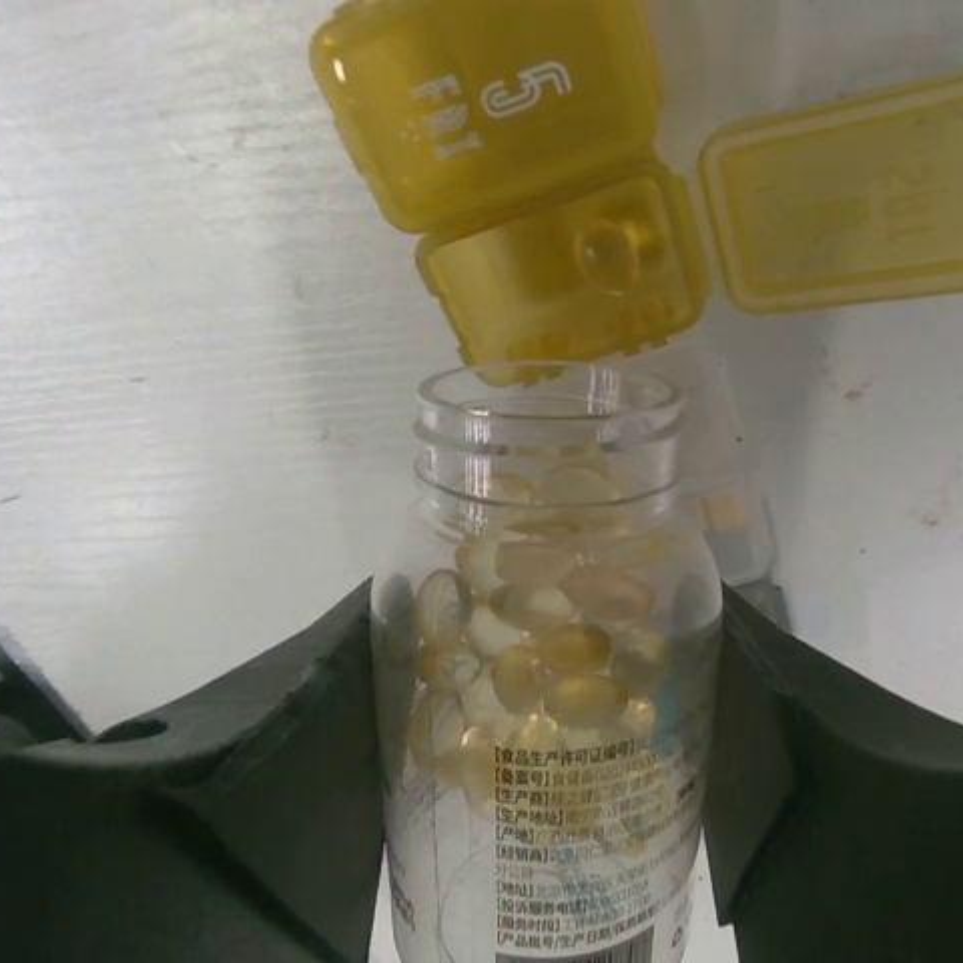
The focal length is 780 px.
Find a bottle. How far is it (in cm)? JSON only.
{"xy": [548, 590], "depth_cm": 9.4}
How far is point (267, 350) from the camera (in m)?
0.15
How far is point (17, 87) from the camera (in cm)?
12.1
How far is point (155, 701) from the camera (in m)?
0.22
